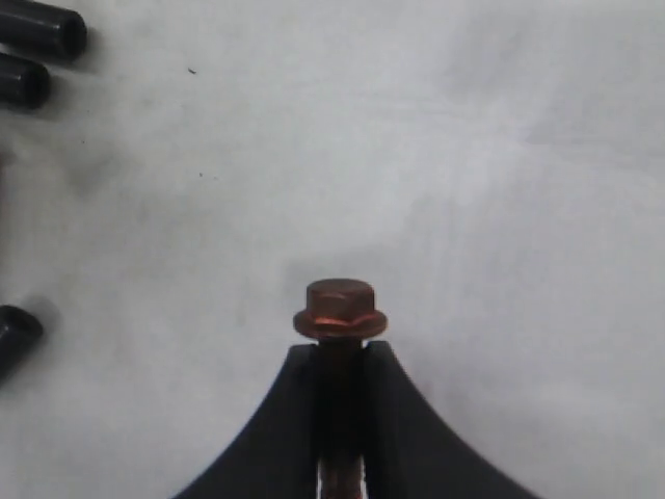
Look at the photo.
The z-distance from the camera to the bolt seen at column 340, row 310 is 10.3 cm.
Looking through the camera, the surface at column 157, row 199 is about 20.3 cm away.
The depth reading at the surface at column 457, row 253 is 20.1 cm.
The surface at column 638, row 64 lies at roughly 20.1 cm from the camera.
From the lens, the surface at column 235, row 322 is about 20.2 cm away.
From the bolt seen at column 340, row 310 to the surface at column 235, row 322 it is 10.9 cm.
